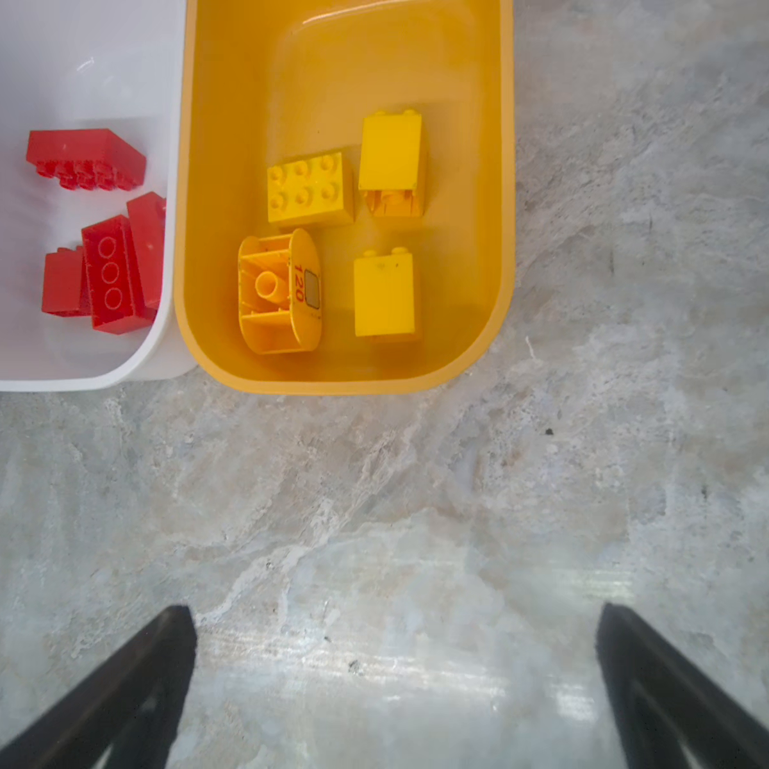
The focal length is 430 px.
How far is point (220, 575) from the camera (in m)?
0.27
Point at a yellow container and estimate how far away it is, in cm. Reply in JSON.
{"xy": [294, 68], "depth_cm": 27.8}
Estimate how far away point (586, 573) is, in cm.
22.6
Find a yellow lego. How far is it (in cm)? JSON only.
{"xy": [392, 140], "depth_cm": 22.8}
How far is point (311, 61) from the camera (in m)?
0.28
